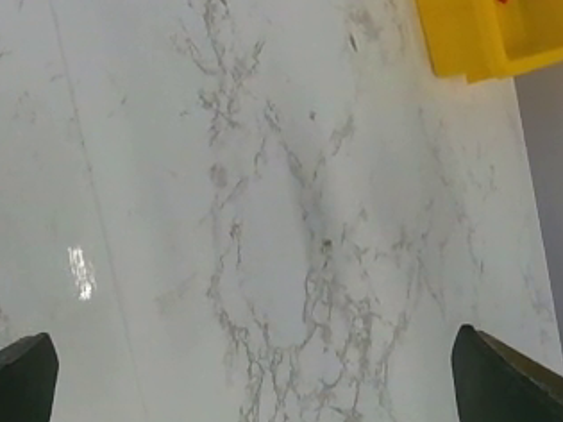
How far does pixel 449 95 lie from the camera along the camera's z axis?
599 millimetres

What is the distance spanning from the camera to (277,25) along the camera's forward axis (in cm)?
43.6

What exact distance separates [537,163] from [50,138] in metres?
0.598

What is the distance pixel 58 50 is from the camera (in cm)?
31.4

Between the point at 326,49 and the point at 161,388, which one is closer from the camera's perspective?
the point at 161,388

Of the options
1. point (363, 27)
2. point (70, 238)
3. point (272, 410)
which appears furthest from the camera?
point (363, 27)

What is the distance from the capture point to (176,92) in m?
0.363

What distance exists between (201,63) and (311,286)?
0.477 feet

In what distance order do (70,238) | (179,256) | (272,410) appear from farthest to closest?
(272,410), (179,256), (70,238)

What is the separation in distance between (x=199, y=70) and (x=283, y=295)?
133 millimetres

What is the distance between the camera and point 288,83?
43.6 centimetres

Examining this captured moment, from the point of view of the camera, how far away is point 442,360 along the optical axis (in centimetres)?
52.9

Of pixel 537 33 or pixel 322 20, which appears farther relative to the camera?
pixel 537 33

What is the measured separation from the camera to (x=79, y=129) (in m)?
0.315

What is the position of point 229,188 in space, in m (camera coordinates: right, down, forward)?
(-0.028, -0.012, 0.383)

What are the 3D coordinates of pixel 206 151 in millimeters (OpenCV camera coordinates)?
(-40, -31, 374)

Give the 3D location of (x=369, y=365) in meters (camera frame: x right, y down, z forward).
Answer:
(0.057, 0.102, 0.456)

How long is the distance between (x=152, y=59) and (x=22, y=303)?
0.141 metres

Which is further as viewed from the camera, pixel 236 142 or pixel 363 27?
pixel 363 27

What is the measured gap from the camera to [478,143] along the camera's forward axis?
62.6 centimetres

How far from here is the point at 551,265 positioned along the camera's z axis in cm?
77.4

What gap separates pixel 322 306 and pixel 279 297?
0.039 meters

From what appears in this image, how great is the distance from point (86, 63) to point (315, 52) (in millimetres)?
181
